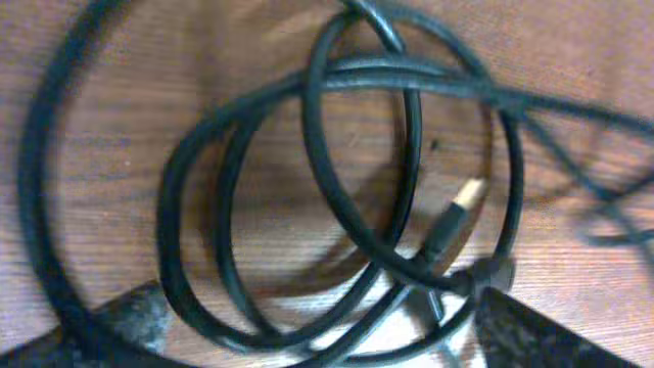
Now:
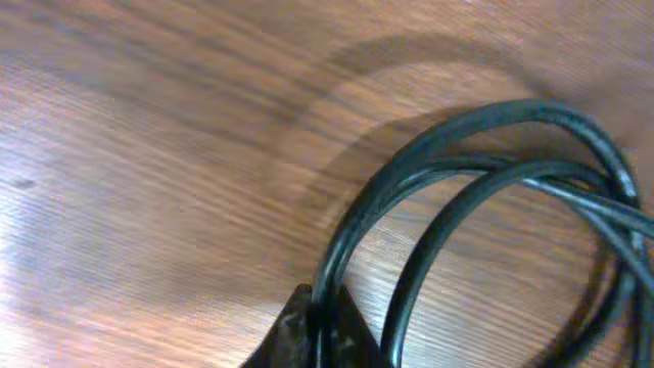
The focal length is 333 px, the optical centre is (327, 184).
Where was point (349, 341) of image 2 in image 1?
on the gripper
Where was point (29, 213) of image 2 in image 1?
out of view
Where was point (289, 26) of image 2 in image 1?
out of view
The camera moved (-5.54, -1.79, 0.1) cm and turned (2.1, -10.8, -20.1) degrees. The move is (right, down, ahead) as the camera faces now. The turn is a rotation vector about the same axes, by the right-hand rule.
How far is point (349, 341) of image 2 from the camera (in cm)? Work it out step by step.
Same point in image 1: it moves with the camera, so can't triangulate
Estimated depth ≈ 6.5 cm
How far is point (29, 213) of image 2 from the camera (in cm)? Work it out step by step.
Same point in image 1: out of view, so can't triangulate
Estimated depth ≈ 8.6 cm
